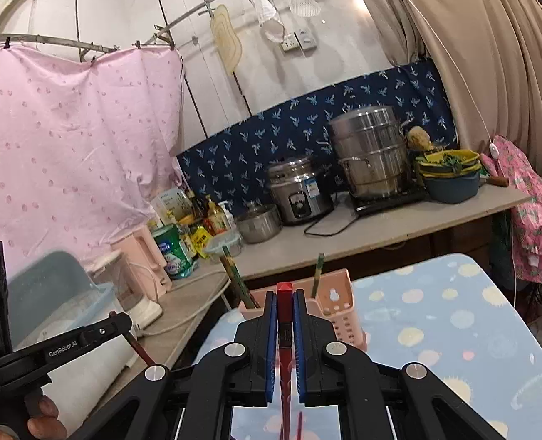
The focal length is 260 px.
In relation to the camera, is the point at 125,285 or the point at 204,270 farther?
the point at 204,270

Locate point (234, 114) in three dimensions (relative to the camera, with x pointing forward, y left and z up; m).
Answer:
(1.341, 0.207, 0.587)

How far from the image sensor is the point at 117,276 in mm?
657

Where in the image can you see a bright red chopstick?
(285, 372)

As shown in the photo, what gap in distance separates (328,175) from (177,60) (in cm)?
109.9

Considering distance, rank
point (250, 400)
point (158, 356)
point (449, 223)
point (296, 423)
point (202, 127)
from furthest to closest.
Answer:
1. point (202, 127)
2. point (449, 223)
3. point (158, 356)
4. point (296, 423)
5. point (250, 400)

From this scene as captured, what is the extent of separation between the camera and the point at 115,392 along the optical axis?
38.4 centimetres

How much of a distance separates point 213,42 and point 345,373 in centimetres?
161.5

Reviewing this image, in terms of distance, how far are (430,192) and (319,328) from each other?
2.927 ft

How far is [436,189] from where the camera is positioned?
29.06 inches

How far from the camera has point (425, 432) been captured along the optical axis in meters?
0.035

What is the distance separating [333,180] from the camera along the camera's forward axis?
126.7 cm

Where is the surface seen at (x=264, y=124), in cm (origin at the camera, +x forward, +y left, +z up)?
(121.8, 3.7, 47.2)

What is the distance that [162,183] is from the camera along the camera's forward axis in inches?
49.76

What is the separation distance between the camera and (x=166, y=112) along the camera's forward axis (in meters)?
1.238

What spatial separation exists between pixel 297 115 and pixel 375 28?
707mm

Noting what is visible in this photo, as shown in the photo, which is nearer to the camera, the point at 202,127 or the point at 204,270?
the point at 204,270

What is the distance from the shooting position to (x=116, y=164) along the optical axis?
3.131ft
